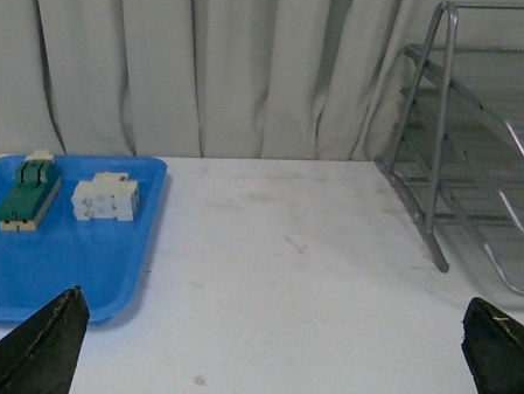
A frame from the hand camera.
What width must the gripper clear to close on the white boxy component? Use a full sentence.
Measured across, the white boxy component comes to 0.082 metres.

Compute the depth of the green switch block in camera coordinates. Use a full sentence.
From the viewpoint of this photo, the green switch block is 0.603 metres away.

